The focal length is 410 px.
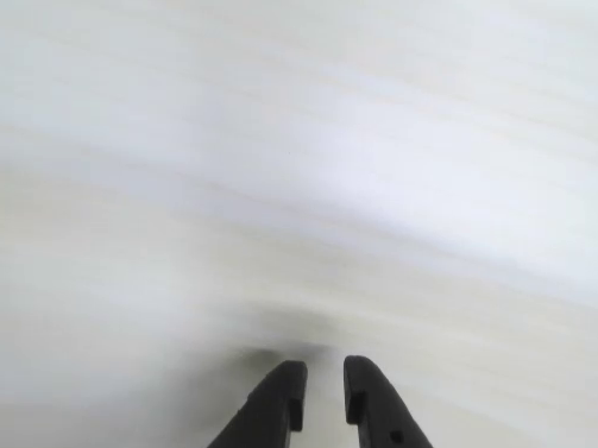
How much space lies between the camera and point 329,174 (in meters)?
0.136

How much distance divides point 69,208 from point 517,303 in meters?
0.150

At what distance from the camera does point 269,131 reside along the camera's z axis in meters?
0.134

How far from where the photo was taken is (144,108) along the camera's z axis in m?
0.128

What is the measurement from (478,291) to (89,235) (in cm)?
12.8

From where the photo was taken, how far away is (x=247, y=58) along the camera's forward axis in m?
0.133

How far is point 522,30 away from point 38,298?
180mm

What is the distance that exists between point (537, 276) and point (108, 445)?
0.152 m

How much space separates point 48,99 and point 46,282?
5.6 centimetres

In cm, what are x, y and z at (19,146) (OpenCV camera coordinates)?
(-8.5, -2.4, 12.1)

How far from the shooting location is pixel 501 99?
0.147 metres

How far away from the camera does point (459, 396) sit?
0.464ft

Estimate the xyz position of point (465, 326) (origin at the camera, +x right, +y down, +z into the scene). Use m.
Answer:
(0.056, 0.035, 0.142)

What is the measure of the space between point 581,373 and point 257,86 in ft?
0.484

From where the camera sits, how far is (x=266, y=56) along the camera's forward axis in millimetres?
134

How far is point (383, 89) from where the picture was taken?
0.460ft

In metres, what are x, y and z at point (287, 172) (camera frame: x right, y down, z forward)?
(-0.004, -0.016, 0.134)

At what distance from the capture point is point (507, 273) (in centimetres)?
14.5
